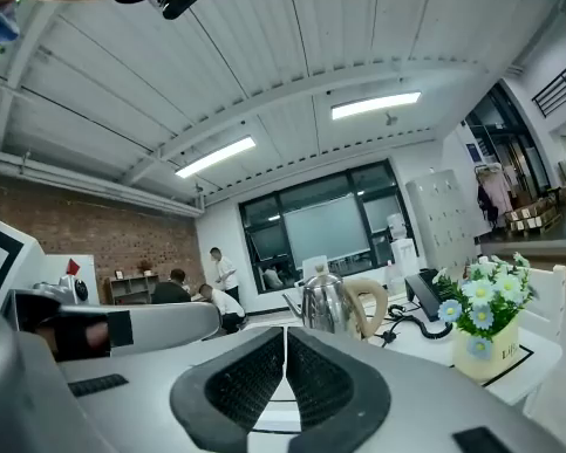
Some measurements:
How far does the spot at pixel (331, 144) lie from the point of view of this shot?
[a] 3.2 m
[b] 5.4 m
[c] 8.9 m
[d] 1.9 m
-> a
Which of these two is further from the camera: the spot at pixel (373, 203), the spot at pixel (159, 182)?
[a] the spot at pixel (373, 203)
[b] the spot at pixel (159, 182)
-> a
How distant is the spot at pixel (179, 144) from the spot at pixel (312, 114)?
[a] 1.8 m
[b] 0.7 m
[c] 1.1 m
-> a
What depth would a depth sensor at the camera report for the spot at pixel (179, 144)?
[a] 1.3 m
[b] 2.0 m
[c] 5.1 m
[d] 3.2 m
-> b
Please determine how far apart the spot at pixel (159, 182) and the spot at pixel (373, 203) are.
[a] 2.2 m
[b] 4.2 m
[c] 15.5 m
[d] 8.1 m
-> b
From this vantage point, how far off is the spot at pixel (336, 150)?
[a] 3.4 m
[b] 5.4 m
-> a
